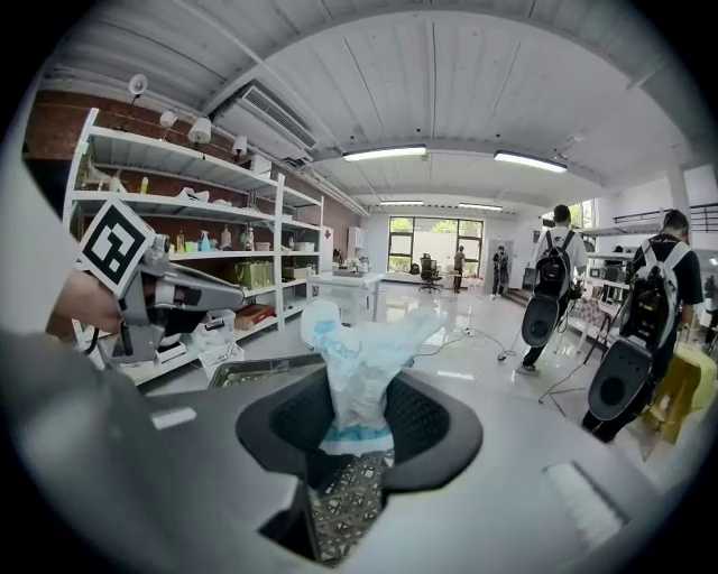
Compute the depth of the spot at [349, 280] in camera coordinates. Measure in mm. 1552 mm from the camera.
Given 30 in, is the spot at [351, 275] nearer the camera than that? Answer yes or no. no
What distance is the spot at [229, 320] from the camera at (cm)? It's roughly 122 cm from the lens.
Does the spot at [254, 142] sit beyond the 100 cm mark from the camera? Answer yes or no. yes
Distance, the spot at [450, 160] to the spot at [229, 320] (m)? Roughly 3.86 m in a straight line.
